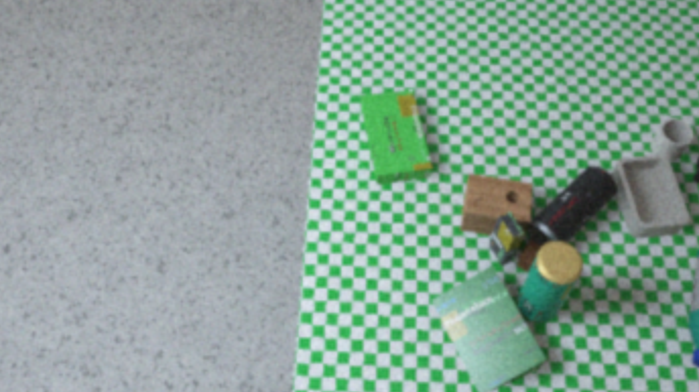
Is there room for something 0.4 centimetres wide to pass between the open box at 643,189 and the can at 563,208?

yes

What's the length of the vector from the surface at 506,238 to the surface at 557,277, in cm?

11.0

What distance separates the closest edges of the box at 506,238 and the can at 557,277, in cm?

3.8

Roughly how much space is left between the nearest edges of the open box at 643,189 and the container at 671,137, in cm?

1.9

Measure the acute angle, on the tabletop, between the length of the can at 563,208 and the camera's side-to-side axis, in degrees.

43

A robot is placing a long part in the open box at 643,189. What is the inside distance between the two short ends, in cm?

9.5

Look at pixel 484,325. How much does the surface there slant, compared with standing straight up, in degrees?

65

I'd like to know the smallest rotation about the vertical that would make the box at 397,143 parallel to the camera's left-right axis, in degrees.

81

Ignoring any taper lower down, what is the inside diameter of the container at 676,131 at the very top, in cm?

3.9

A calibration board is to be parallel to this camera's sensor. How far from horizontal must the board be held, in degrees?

29

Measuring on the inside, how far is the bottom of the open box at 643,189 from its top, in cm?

2.7

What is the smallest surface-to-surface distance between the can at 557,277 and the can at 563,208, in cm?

4.1

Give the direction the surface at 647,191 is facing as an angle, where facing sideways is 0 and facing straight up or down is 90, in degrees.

90

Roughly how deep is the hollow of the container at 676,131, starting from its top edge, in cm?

4.1

